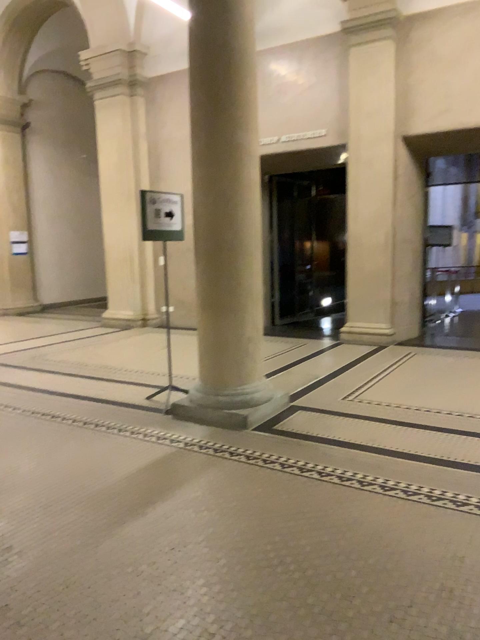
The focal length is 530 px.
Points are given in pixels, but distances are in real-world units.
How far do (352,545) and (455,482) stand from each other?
0.90 m

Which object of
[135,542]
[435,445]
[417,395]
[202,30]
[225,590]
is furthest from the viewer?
[417,395]

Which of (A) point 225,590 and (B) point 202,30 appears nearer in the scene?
(A) point 225,590

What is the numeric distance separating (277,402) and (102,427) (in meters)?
1.37

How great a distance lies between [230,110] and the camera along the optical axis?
12.7 ft

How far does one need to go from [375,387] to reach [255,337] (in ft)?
4.40

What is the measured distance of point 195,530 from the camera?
8.20ft

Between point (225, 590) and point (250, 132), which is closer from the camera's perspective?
point (225, 590)

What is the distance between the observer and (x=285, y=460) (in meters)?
3.29

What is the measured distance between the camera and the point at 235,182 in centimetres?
393

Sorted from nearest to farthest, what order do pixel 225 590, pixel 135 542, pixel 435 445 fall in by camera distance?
pixel 225 590 < pixel 135 542 < pixel 435 445

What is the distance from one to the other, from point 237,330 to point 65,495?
5.74 ft

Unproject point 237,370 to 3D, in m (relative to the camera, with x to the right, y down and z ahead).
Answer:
(-0.01, 0.44, 4.15)

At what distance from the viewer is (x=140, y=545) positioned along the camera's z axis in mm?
2389

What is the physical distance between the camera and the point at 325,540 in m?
2.39

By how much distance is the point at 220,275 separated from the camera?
4.02 metres

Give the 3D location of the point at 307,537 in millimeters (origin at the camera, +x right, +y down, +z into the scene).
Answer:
(311, 1017, 2412)

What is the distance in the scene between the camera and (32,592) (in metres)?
2.08

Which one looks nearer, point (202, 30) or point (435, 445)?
point (435, 445)

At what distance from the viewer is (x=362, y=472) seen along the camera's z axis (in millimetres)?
3080

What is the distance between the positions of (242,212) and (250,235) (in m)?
0.18

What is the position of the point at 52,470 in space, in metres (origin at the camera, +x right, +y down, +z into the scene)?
(-1.12, 0.95, 3.21)

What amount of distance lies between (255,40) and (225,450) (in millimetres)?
2939
